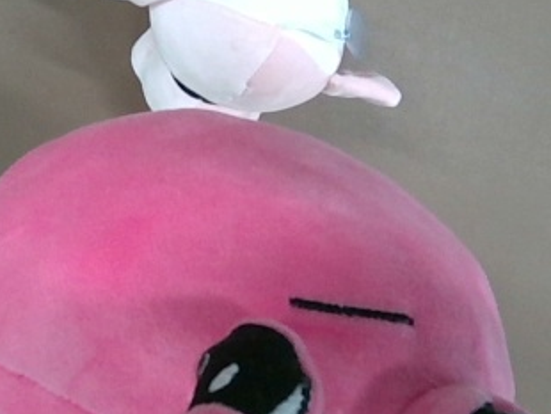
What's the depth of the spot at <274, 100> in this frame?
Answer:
37 centimetres
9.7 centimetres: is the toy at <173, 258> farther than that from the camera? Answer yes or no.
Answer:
yes
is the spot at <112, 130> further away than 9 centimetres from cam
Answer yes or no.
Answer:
yes
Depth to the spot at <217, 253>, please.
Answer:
17 centimetres
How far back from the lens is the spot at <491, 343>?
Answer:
18 centimetres
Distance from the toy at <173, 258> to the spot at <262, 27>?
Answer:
19 centimetres
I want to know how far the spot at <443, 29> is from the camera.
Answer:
53 centimetres
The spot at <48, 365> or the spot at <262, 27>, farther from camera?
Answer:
the spot at <262, 27>
